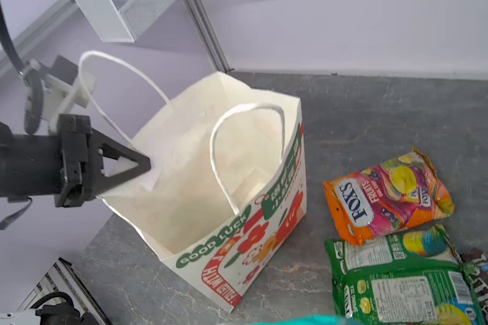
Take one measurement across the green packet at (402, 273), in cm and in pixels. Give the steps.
True span ≈ 11.6 cm
Edge pixels: (397, 233), (410, 322)
Apparent span = √((410 − 397)² + (322 − 233)²) = 90 px
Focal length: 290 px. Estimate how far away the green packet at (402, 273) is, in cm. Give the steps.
Depth = focal length × true span ÷ apparent span = 290 × 11.6 ÷ 90 = 37.4 cm
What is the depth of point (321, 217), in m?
0.50
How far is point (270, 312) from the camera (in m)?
0.45
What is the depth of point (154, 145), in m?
0.36
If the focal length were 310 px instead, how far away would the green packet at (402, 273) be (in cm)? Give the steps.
Depth = focal length × true span ÷ apparent span = 310 × 11.6 ÷ 90 = 40.0 cm
